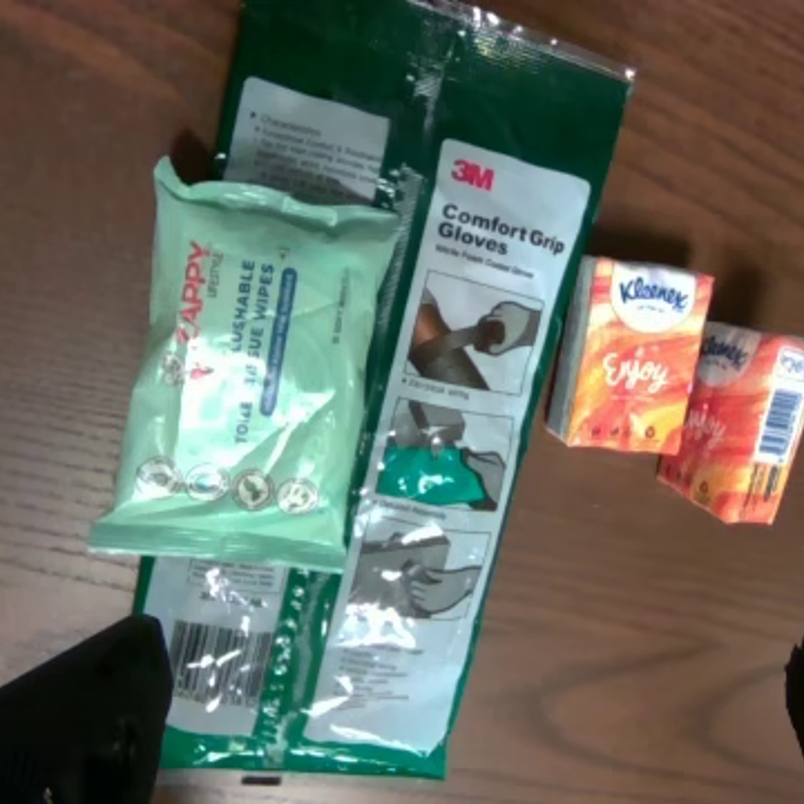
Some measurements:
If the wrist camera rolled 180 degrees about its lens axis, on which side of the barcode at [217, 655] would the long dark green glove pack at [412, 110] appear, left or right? left
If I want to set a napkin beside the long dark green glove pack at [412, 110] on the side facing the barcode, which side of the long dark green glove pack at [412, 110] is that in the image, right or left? left
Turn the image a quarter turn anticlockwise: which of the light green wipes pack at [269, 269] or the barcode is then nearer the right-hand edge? the barcode
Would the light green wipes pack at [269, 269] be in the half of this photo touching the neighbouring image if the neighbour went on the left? yes
